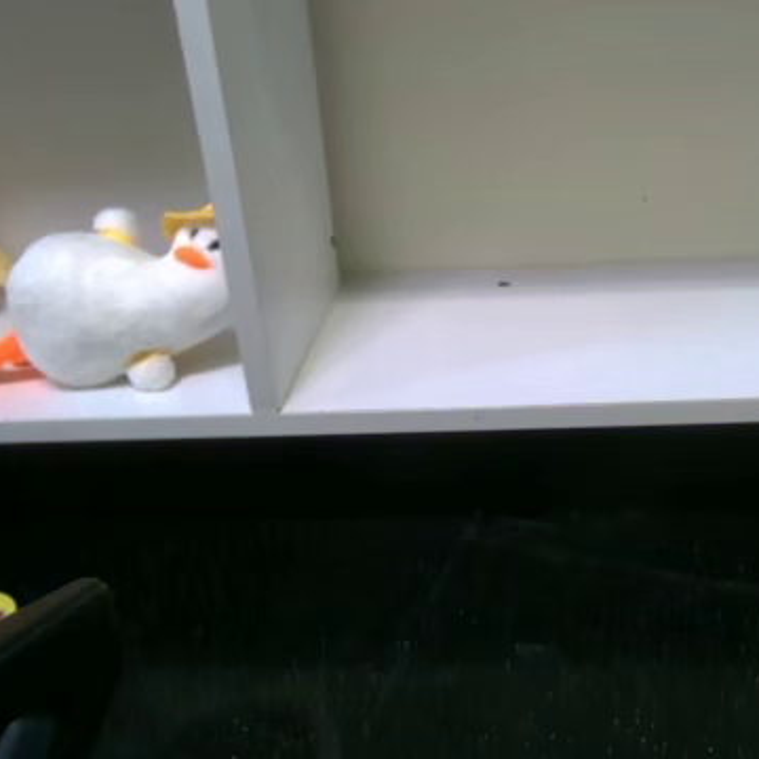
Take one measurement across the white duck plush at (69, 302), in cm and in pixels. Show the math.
True span ~ 7.4 cm
Edge pixels: (66, 234), (73, 386)
Span in the image = sqrt((73 - 66)**2 + (386 - 234)**2) = 152 px
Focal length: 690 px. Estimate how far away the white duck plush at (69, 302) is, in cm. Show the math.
Depth = focal length * true span / span in the image = 690 * 7.4 / 152 = 33.6 cm
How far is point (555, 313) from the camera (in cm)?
40.1
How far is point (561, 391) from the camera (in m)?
0.324
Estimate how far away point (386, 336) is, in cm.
38.5
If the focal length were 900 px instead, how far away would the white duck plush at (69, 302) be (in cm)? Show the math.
Depth = focal length * true span / span in the image = 900 * 7.4 / 152 = 43.8 cm
